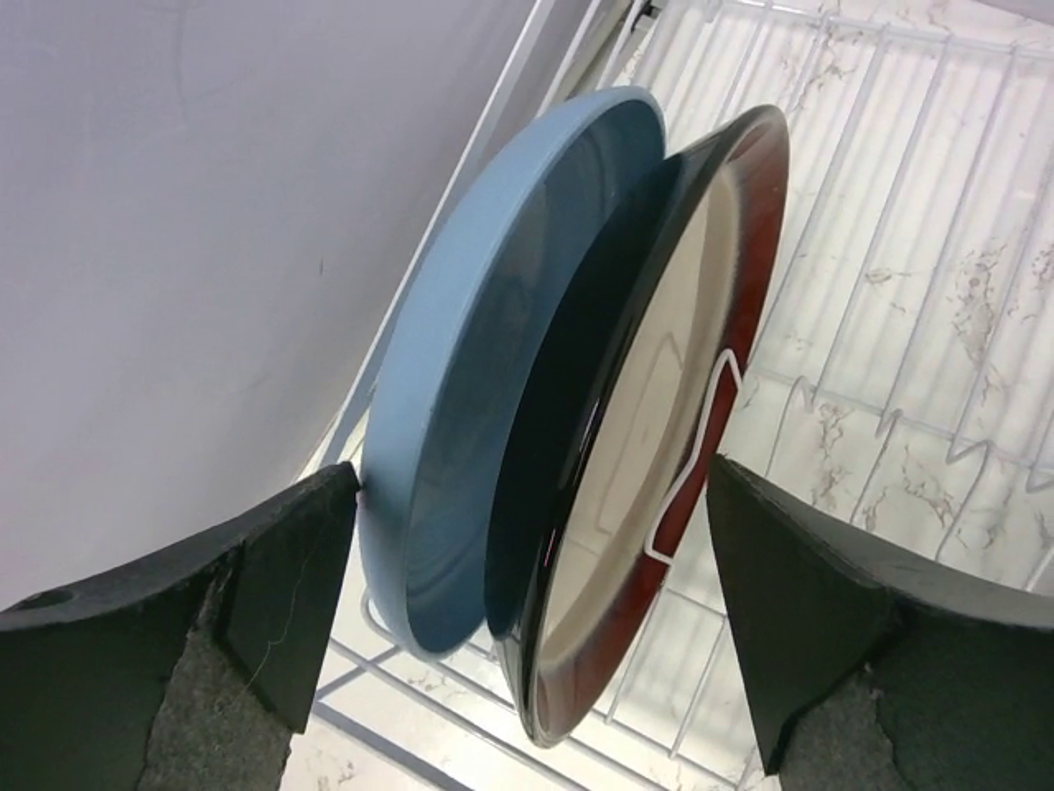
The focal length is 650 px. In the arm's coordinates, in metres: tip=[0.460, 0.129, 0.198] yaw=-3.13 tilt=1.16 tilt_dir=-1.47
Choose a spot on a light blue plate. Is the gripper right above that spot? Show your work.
Light blue plate: at (433, 547)
Spot straight below the gripper: (529, 478)
Error right in the picture ≈ -0.032 m
Error up in the picture ≈ -0.015 m
Picture right, in the arm's axes = (cos(yaw), sin(yaw)) = (cos(-3.13), sin(-3.13)) = (-1.000, -0.012)
Picture up, in the arm's axes = (-sin(yaw), cos(yaw)) = (0.012, -1.000)
Move = error right × picture right + error up × picture up = -0.032 × (-1.000, -0.012) + (-0.015) × (0.012, -1.000) = (0.032, 0.015) m
New position = tip + move = (0.460, 0.129) + (0.032, 0.015) = (0.492, 0.144) m
Distance to move = √(0.032² + 0.015²) = 0.035 m
Lined up (within 0.02 m)? 0.035 ≥ 0.02, so no
